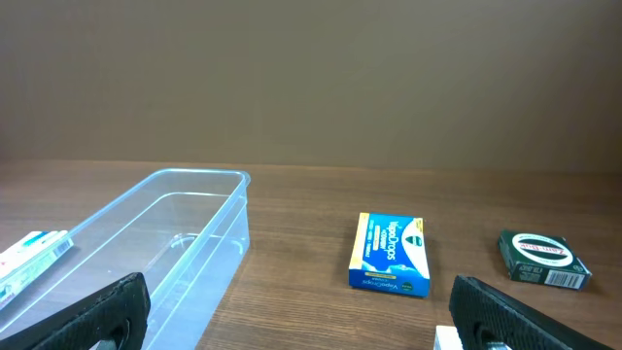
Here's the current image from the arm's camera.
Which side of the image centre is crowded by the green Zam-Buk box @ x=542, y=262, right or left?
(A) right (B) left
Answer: (A) right
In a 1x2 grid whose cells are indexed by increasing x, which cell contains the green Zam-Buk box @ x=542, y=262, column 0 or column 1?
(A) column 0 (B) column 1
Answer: (B) column 1
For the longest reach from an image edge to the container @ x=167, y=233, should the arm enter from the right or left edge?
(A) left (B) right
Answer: (B) right
